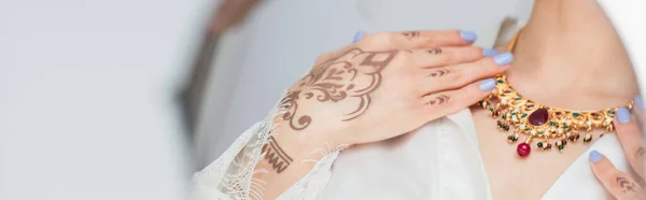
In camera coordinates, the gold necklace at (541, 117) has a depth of 839 mm.
